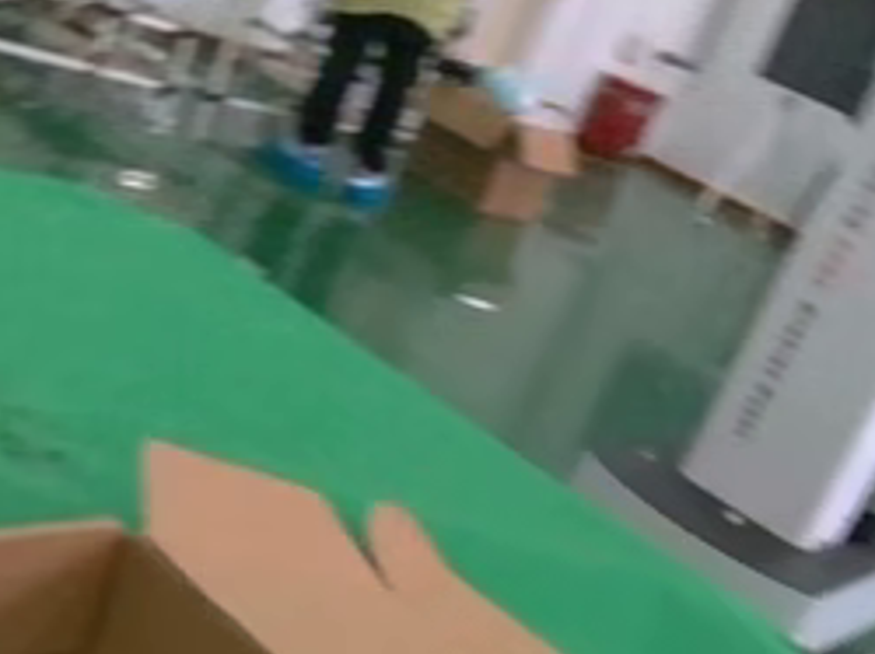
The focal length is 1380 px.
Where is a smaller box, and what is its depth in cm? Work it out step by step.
Pixel: (488, 159)
Edge pixels: (424, 123), (553, 188)
Apparent size = √((553 - 424)² + (188 - 123)²) = 144 px
Actual size ≈ 61.6 cm
Distance = focal length × actual size / apparent size = 1380 × 61.6 / 144 = 590.3 cm
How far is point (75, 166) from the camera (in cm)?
413.2
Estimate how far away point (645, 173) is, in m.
6.801
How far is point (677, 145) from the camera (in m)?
7.129
